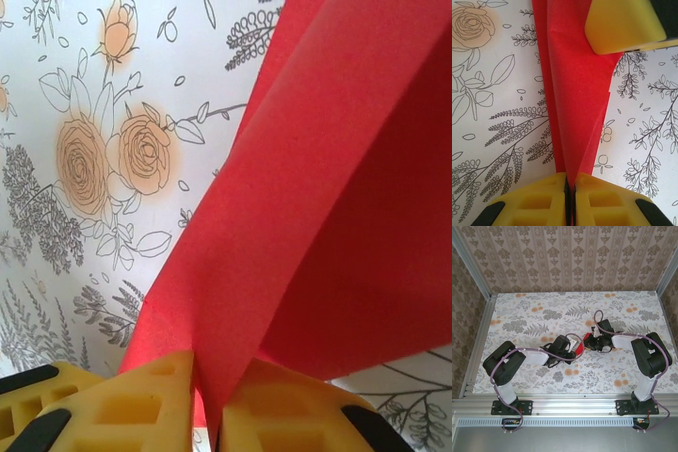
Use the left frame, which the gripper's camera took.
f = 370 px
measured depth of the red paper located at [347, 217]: 7.1 cm
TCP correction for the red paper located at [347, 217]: right 2.8 cm, up 4.3 cm
